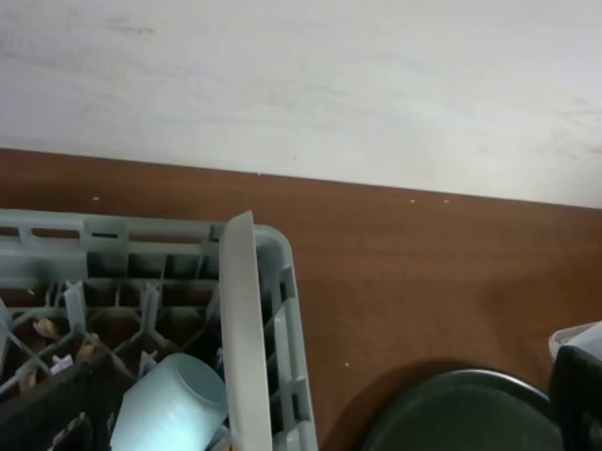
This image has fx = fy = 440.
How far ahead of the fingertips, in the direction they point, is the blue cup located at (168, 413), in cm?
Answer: 11.9
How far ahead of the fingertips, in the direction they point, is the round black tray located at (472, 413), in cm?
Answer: 26.4
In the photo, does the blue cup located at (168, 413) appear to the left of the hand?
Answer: yes
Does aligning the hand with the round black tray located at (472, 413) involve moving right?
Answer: yes
